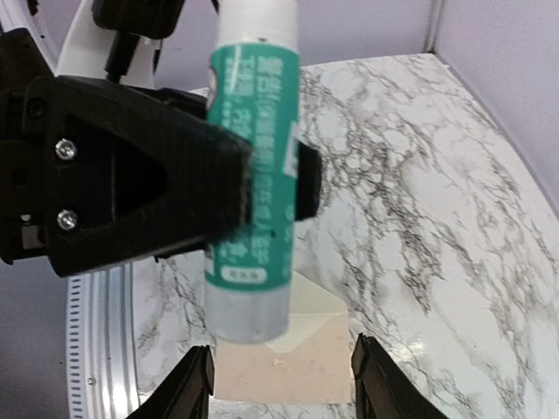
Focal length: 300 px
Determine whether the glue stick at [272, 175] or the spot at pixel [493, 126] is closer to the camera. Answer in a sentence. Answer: Of the glue stick at [272, 175] and the spot at pixel [493, 126], the one in front from the camera's view is the glue stick at [272, 175].
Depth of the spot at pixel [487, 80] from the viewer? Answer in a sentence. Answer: The z-distance from the camera to the spot at pixel [487, 80] is 0.495 m.
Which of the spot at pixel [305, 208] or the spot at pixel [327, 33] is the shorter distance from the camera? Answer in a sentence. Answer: Between the spot at pixel [305, 208] and the spot at pixel [327, 33], the one more in the foreground is the spot at pixel [305, 208].
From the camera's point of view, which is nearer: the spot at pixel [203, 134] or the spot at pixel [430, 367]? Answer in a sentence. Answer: Of the spot at pixel [203, 134] and the spot at pixel [430, 367], the shallower in depth is the spot at pixel [203, 134].
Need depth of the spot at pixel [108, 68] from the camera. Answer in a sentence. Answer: The depth at the spot at pixel [108, 68] is 0.104 m.
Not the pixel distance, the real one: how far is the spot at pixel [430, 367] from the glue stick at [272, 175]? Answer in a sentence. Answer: The 3D distance between the spot at pixel [430, 367] and the glue stick at [272, 175] comes to 0.367 m.
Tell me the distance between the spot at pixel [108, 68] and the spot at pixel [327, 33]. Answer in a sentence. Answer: The actual distance between the spot at pixel [108, 68] and the spot at pixel [327, 33] is close to 0.643 m.
